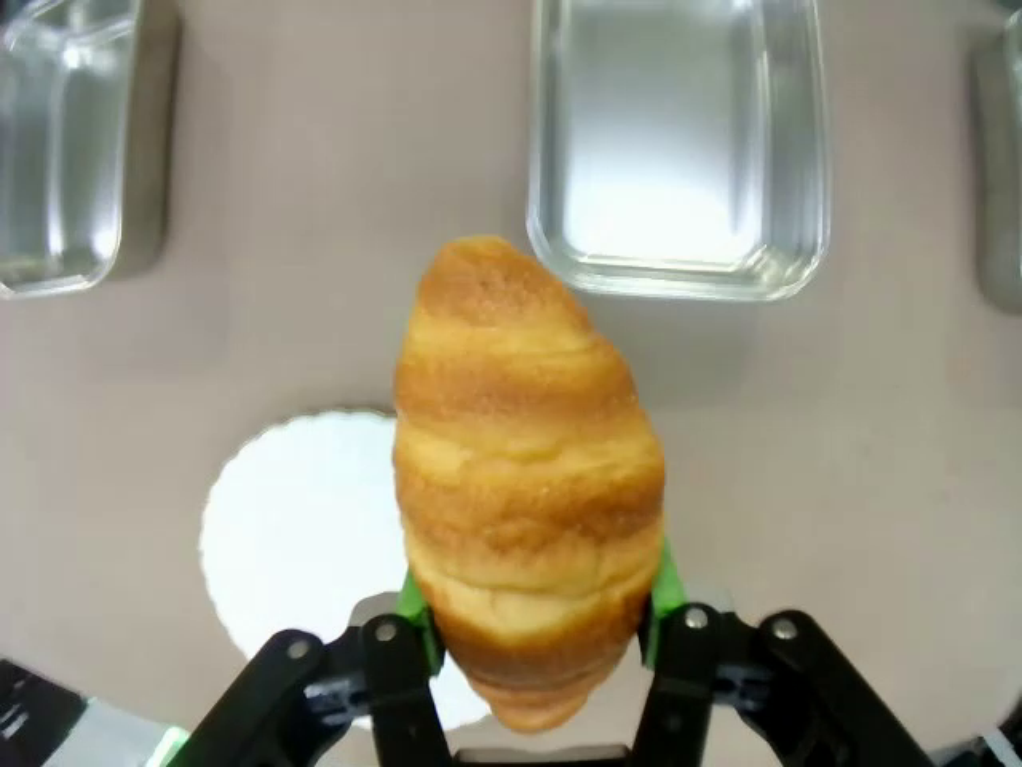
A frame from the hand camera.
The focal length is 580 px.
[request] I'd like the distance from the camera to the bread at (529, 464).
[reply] 9.9 centimeters
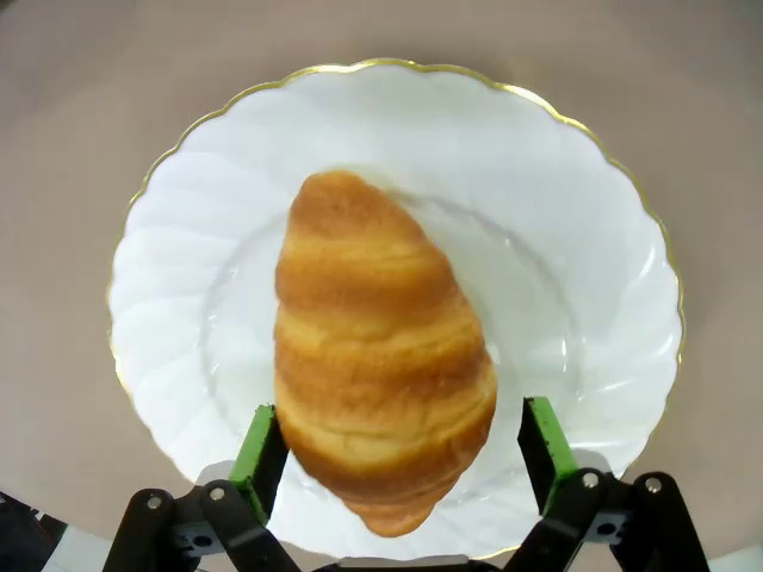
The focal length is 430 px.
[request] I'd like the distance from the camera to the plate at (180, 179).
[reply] 12.3 centimeters
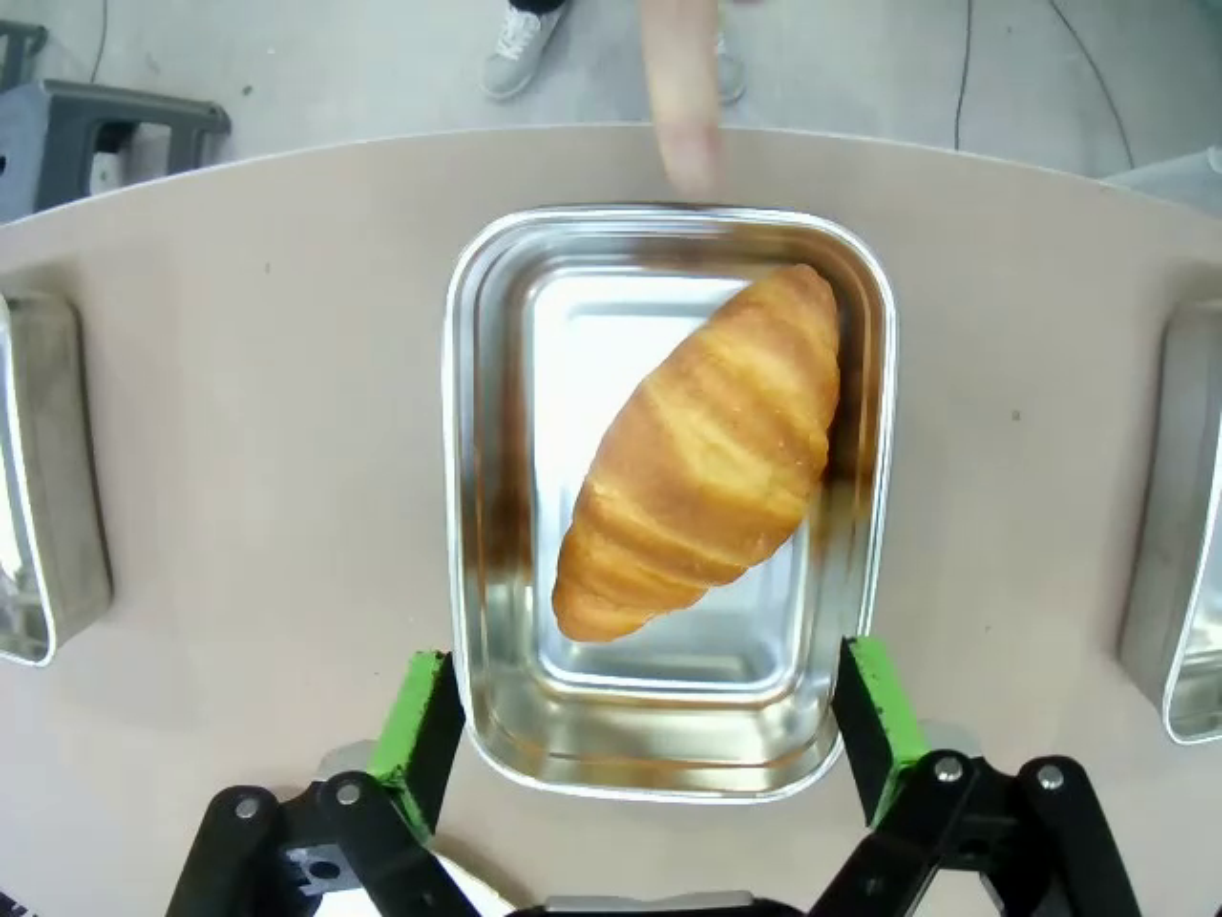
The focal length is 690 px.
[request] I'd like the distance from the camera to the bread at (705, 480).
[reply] 19.9 centimeters
